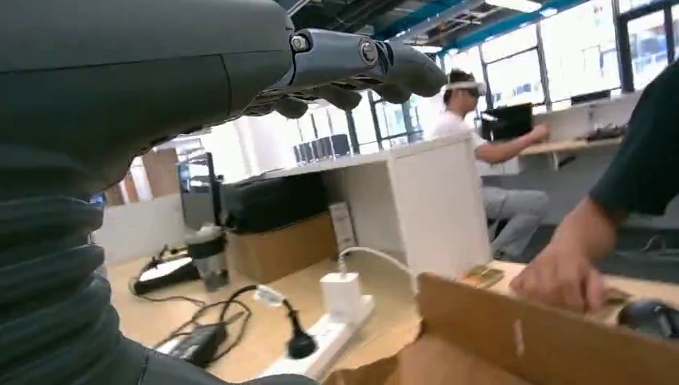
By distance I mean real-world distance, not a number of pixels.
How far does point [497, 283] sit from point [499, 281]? 0.5 cm
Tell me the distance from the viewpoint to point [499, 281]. 58.6 cm
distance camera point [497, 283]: 58.4 cm
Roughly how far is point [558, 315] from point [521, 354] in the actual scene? 5.2 cm
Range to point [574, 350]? 21.1 cm
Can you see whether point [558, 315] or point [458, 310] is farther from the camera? point [458, 310]
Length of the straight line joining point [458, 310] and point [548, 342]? 7.6 cm
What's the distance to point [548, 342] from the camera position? 22.5 cm
